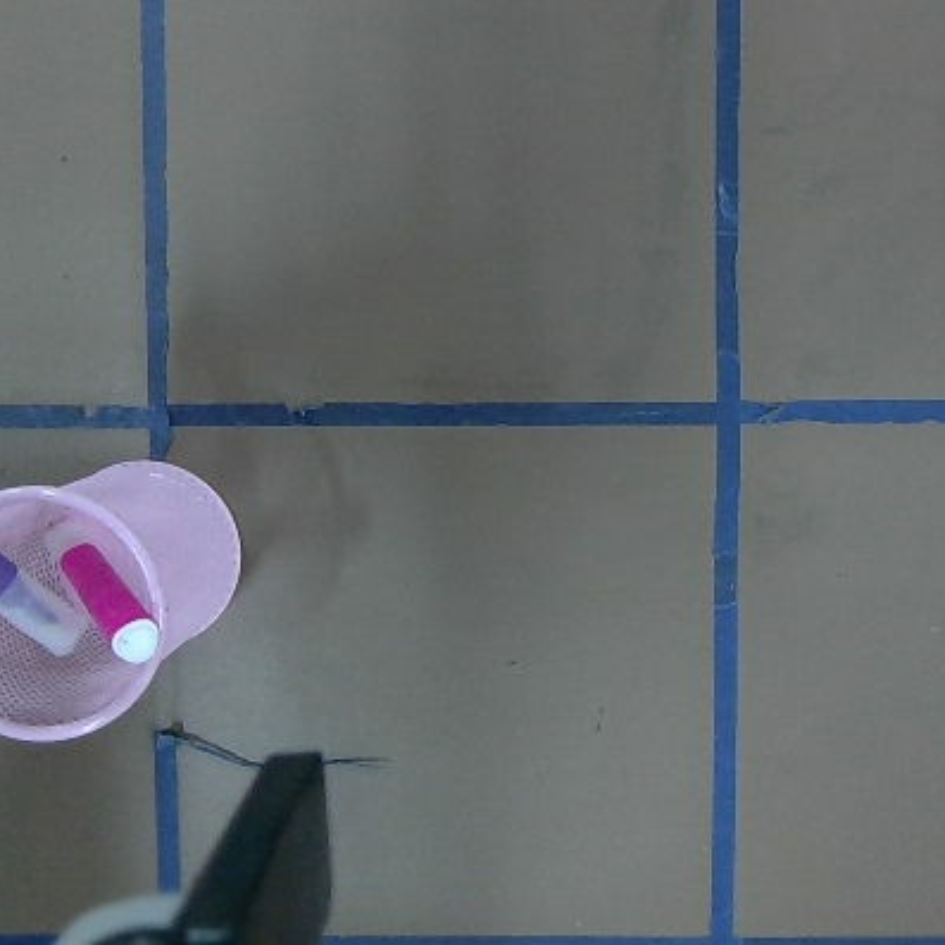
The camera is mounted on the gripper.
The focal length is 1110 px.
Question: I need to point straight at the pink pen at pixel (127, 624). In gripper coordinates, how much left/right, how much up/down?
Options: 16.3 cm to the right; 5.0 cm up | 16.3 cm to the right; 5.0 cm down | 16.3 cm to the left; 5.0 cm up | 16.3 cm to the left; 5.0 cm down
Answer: 16.3 cm to the left; 5.0 cm down

